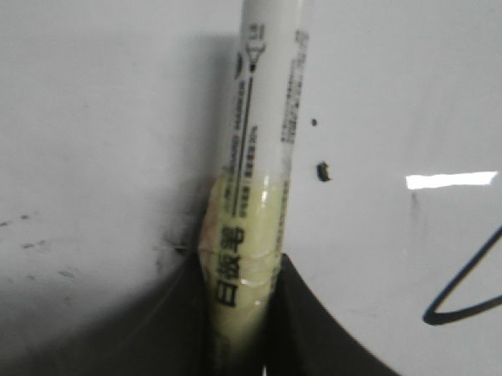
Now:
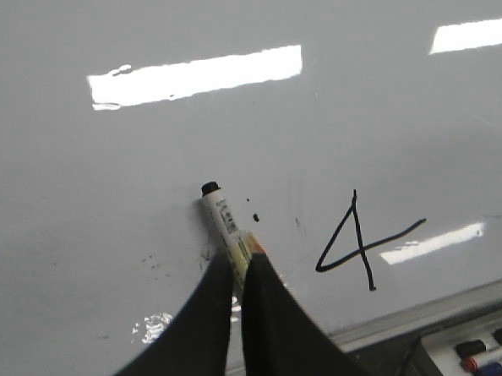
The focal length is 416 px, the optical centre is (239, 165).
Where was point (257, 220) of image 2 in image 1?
[324, 178]
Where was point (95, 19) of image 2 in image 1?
out of view
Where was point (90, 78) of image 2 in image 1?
out of view
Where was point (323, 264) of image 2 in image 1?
[441, 310]
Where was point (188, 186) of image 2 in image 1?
[168, 50]
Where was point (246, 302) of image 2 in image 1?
on the gripper
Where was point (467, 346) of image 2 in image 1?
out of view
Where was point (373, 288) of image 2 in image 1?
out of view
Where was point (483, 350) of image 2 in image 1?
out of view
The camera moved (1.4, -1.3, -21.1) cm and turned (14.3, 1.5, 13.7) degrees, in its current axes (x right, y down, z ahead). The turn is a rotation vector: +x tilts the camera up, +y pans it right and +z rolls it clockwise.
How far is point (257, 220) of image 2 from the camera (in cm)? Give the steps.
Match in image 1: (324, 178)
Lens distortion: small
Corrected for the turn = (324, 178) rotated by (-14.3, -1.5, -13.7) degrees = (329, 263)
Parallax in x = 329 - 257 = 72 px
Pixels from centre = 329 - 239 = 90 px
Depth = (focal length × move right - pixels from centre × move ahead) / parallax = (416 × 1.4 - 90 × (-21.1)) / 72 = (582.4 - (-1899)) / 72 = 2481.4 / 72 = 34.5 cm
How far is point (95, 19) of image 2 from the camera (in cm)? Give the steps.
Match in image 1: out of view, so can't triangulate
Depth by eye ≈ 34.3 cm
